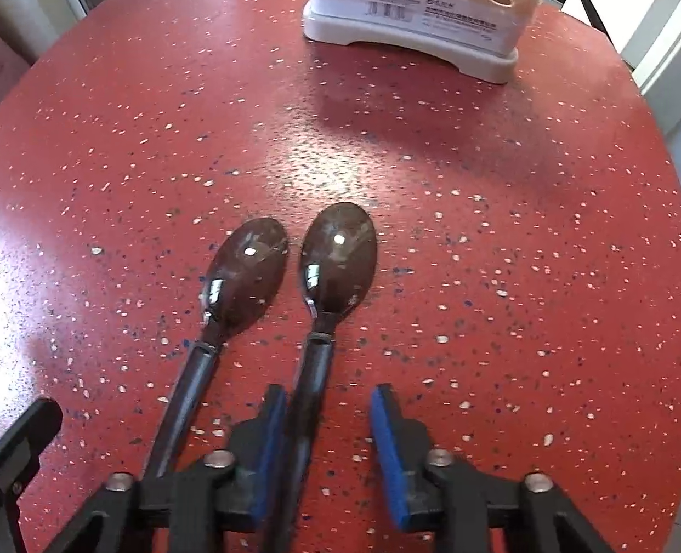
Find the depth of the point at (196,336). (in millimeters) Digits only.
130

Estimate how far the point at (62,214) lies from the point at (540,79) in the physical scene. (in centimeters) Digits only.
35.4

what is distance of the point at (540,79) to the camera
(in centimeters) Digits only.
20.3

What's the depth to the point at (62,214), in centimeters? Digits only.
15.1

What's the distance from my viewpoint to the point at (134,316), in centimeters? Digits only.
13.2

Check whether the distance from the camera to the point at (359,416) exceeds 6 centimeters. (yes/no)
Yes

